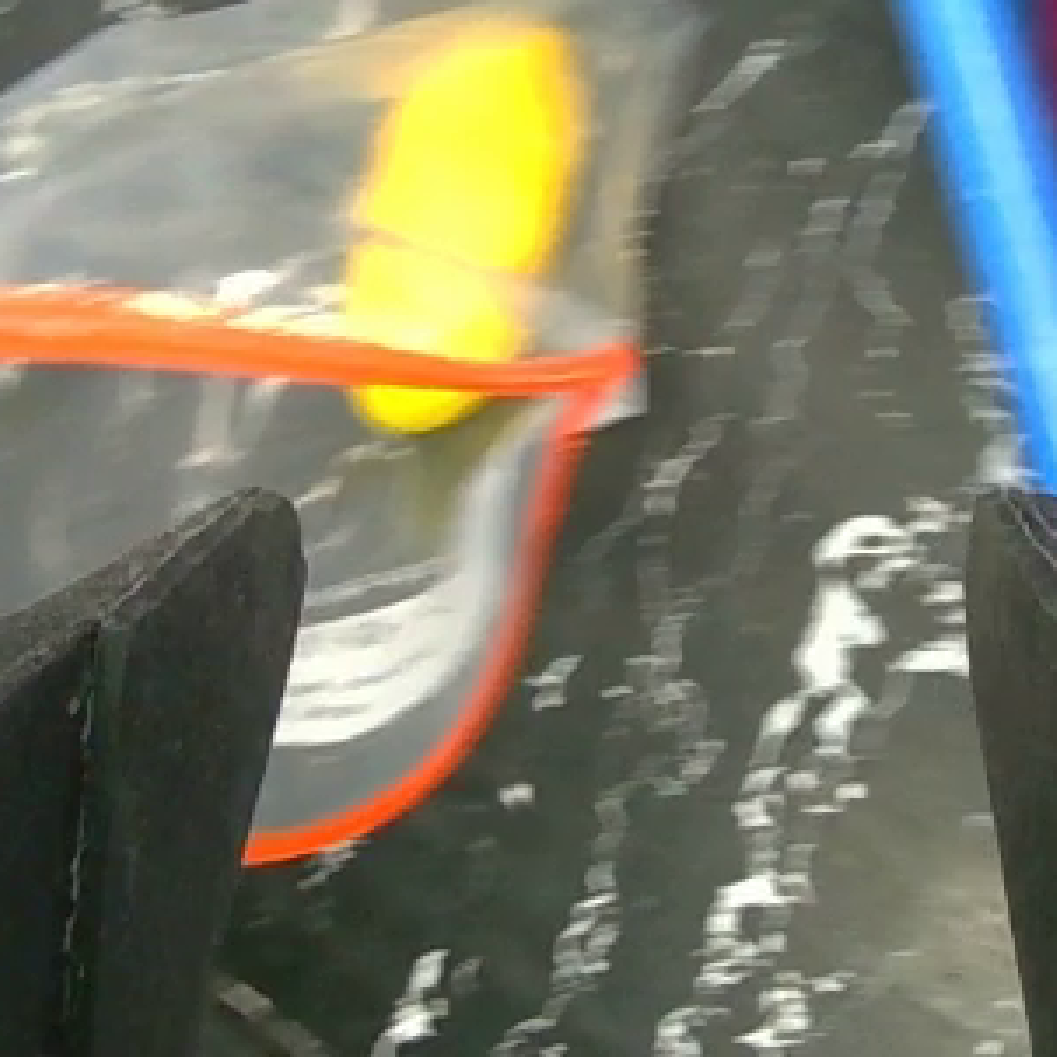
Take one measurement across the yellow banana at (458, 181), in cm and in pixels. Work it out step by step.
True span ≈ 5.5 cm
Opposite edges: (371, 159), (564, 209)
Apparent span = sqrt((564 - 371)^2 + (209 - 159)^2) = 199 px
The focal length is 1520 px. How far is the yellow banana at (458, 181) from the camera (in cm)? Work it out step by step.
Depth = focal length * true span / apparent span = 1520 * 5.5 / 199 = 42.0 cm
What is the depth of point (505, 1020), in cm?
43.2
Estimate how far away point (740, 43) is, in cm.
44.9
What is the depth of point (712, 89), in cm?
45.0
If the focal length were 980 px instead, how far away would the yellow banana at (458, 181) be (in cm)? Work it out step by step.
Depth = focal length * true span / apparent span = 980 * 5.5 / 199 = 27.1 cm
